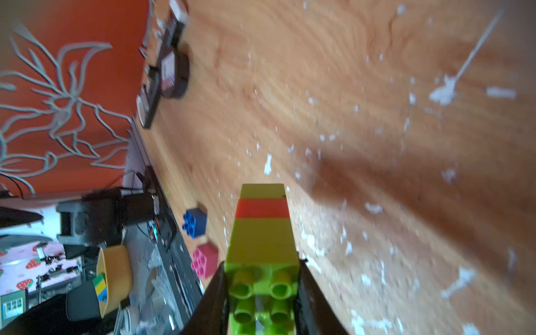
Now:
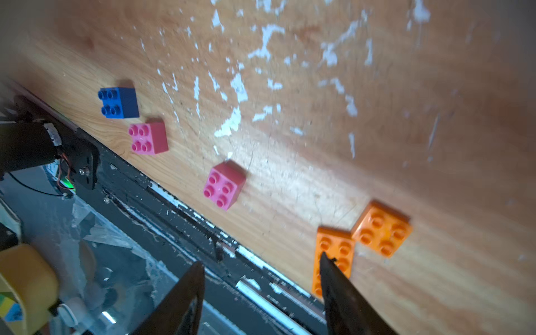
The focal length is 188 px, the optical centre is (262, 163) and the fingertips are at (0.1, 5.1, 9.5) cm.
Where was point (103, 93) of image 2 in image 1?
[186, 215]
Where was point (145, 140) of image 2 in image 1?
[200, 266]
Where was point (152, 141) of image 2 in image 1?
[205, 269]
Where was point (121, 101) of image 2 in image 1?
[195, 226]
